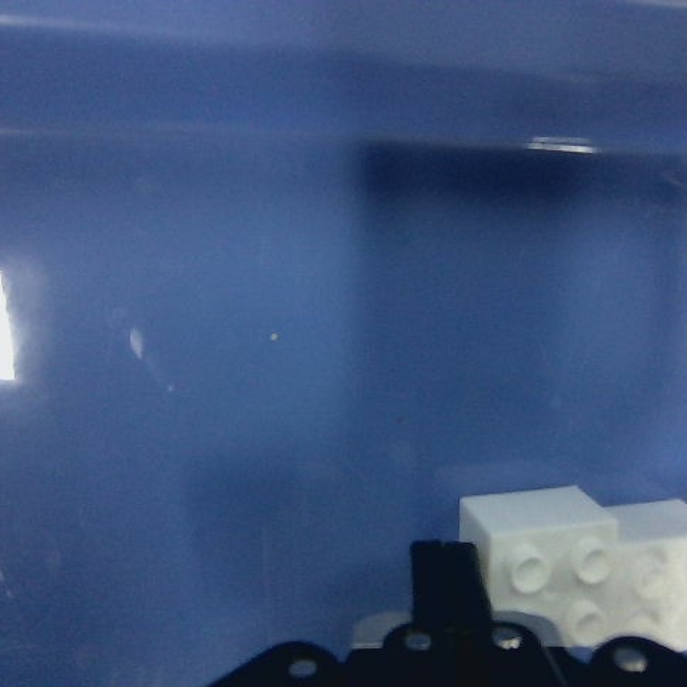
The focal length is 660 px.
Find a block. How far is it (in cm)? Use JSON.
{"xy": [639, 568], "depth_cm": 15.4}
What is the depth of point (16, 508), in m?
0.136
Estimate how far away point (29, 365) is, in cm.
13.1
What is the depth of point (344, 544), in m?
0.157
